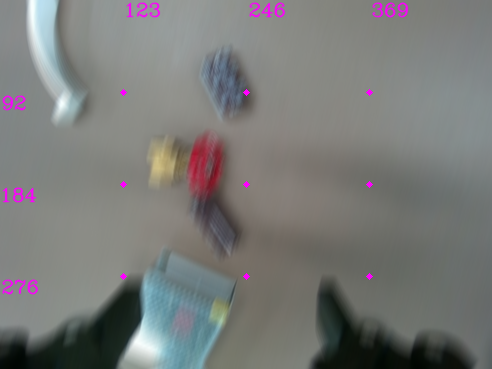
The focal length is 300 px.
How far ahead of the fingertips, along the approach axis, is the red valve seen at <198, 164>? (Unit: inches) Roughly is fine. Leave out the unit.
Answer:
4
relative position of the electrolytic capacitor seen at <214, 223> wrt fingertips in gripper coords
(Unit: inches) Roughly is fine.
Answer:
left 1; up 1; forward 6
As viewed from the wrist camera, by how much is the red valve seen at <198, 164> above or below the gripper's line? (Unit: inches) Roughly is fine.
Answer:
up 3
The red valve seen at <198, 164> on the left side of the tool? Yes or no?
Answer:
yes
